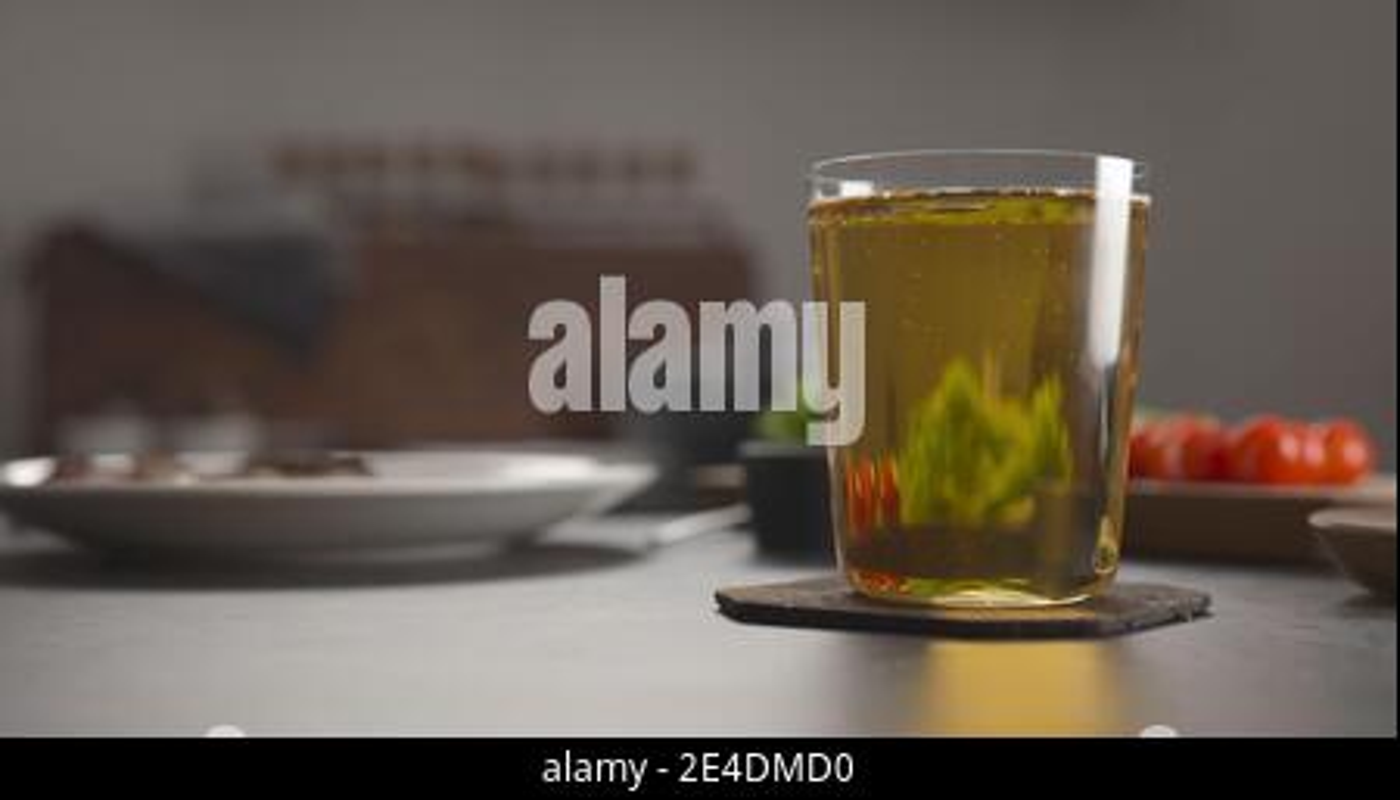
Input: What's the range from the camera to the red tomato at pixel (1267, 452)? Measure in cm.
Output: 100.4 cm
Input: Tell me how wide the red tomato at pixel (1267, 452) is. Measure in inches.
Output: 1.1 in
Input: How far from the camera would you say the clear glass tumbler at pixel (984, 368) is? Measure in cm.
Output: 65.8 cm
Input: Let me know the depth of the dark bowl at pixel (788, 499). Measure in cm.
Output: 83.5 cm
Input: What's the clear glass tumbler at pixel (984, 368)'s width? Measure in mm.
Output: 73 mm
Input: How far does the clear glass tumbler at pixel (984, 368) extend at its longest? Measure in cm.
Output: 10.7 cm
